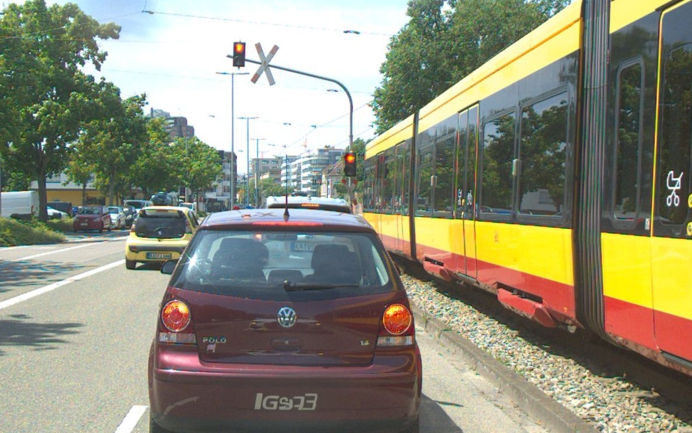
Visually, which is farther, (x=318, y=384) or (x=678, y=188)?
(x=678, y=188)

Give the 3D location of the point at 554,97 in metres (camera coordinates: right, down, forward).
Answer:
(2.16, -1.18, 9.85)

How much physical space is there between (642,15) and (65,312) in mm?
8816

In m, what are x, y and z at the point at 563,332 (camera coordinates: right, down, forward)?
(2.53, 1.28, 11.11)

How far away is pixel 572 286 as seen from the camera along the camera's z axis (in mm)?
9383

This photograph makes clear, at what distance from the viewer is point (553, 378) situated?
339 inches

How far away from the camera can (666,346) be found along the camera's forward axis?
273 inches

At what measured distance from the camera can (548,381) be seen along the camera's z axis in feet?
27.4

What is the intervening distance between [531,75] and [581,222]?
2332 mm

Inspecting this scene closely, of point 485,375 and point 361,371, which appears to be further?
point 485,375

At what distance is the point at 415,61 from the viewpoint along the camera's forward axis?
234 ft

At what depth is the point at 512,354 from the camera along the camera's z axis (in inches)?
397

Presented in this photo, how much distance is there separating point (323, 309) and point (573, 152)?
15.5 feet

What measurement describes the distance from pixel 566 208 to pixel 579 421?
129 inches

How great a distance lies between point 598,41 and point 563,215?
170 centimetres

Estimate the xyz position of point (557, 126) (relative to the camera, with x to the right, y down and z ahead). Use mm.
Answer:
(2120, -859, 9584)

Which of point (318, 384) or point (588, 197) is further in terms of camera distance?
point (588, 197)

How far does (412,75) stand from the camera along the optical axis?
73.2 m

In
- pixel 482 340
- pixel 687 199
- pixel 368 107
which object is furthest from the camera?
pixel 368 107

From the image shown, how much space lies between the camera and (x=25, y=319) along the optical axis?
1214cm

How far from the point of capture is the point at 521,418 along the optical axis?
7265mm

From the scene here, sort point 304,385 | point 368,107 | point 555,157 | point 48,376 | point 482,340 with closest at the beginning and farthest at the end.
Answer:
point 304,385 < point 48,376 < point 555,157 < point 482,340 < point 368,107

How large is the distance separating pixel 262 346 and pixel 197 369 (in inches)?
14.6
